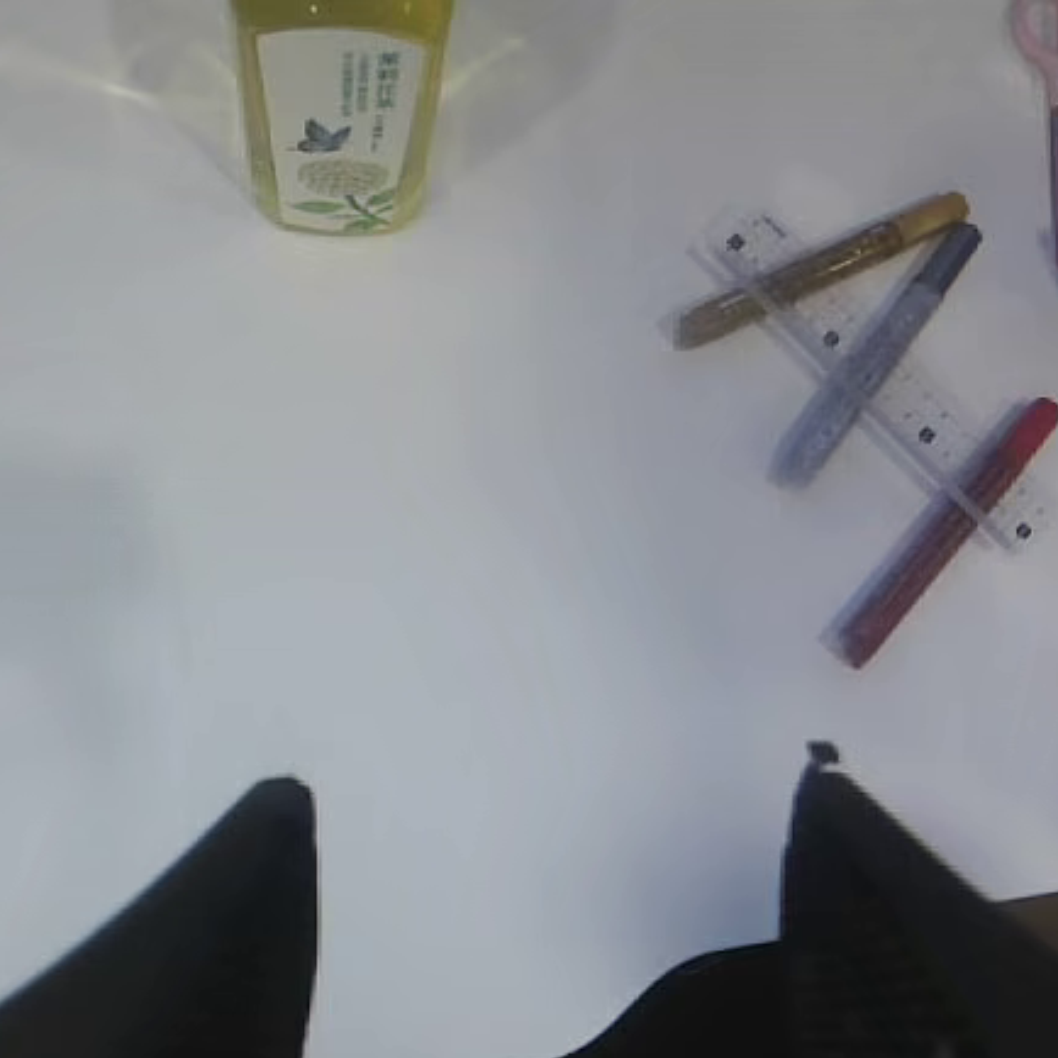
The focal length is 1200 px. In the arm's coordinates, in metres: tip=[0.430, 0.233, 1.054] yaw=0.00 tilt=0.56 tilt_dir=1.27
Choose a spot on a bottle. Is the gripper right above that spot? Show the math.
Bottle: pixel (344, 110)
Where the gripper would land: (381, 778)
Error right in the image ~ -0.021 m
Error up in the image ~ 0.188 m
Image right, in the arm's axes = (cos(yaw), sin(yaw)) = (cos(0.00), sin(0.00)) = (1.000, 0.000)
Image up, in the arm's axes = (-sin(yaw), cos(yaw)) = (0.000, 1.000)
Move = error right * image right + error up * image up = -0.021 * (1.000, 0.000) + 0.188 * (0.000, 1.000) = (-0.021, 0.188) m
Goal = tip + move = (0.430, 0.233) + (-0.021, 0.188) = (0.409, 0.421) m
Distance to move = sqrt((-0.021)**2 + 0.188**2) = 0.189 m
Lined up (within 0.02 m)? 0.189 >= 0.02, so no
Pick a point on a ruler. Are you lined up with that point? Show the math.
Ruler: pixel (932, 435)
Where the gripper would land: (381, 778)
Error right in the image ~ 0.199 m
Error up in the image ~ 0.127 m
Image right, in the arm's axes = (cos(yaw), sin(yaw)) = (cos(0.00), sin(0.00)) = (1.000, 0.000)
Image up, in the arm's axes = (-sin(yaw), cos(yaw)) = (0.000, 1.000)
Move = error right * image right + error up * image up = 0.199 * (1.000, 0.000) + 0.127 * (0.000, 1.000) = (0.199, 0.127) m
Goal = tip + move = (0.430, 0.233) + (0.199, 0.127) = (0.629, 0.360) m
Distance to move = sqrt(0.199**2 + 0.127**2) = 0.236 m
Lined up (within 0.02 m)? 0.236 >= 0.02, so no
